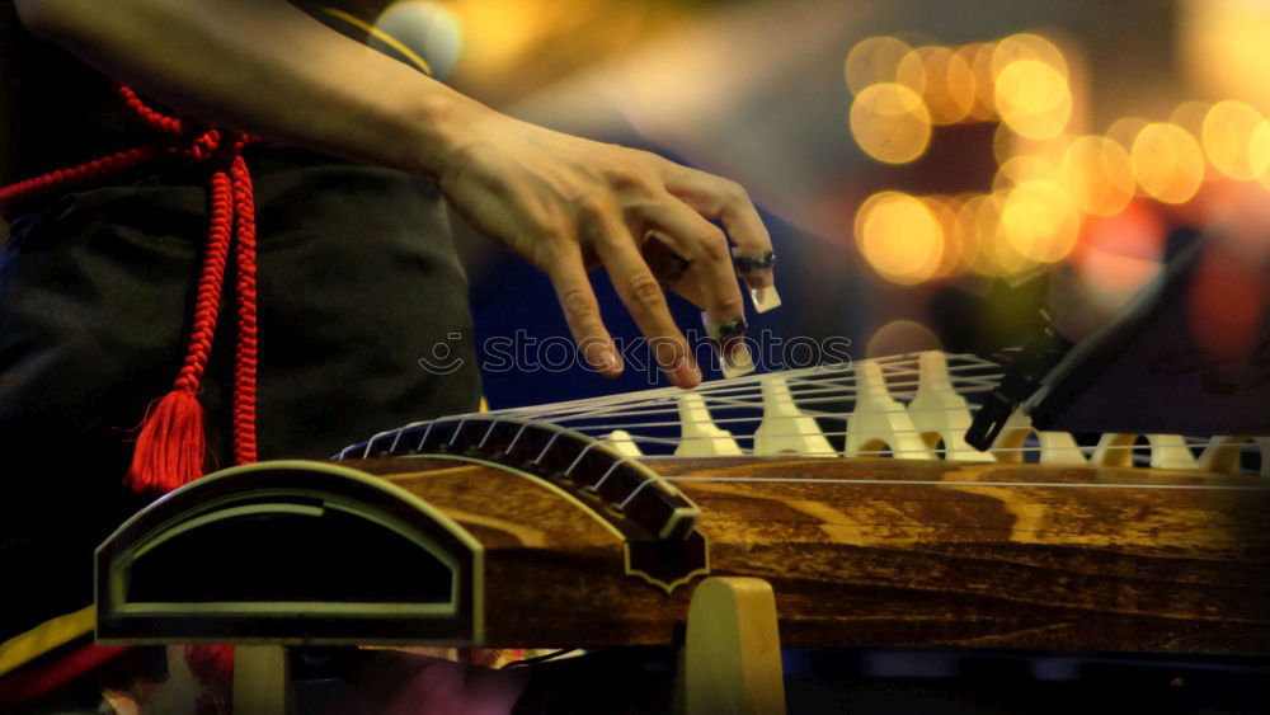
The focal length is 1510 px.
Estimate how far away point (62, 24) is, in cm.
98.9
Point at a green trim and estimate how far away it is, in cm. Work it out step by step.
Position in the image: (330, 502)
Edge pixels: (98, 547), (483, 551)
Size in pixels = √((483 - 98)² + (551 - 547)²) = 385 px
Physical size ≈ 19.4 cm
Depth = focal length × physical size / size in pixels = 1510 × 19.4 / 385 = 76.1 cm
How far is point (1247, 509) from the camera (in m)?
0.929
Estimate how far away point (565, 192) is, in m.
0.992
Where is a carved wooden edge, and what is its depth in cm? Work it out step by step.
Position in the image: (570, 478)
Edge pixels: (382, 432), (708, 544)
Size in pixels = √((708 - 382)² + (544 - 432)²) = 345 px
Physical size ≈ 18.9 cm
Depth = focal length × physical size / size in pixels = 1510 × 18.9 / 345 = 82.7 cm
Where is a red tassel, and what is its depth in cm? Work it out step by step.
Position in the image: (169, 445)
Edge pixels: (153, 488), (188, 393)
Size in pixels = √((188 - 153)² + (488 - 393)²) = 101 px
Physical size ≈ 6.9 cm
Depth = focal length × physical size / size in pixels = 1510 × 6.9 / 101 = 103.2 cm
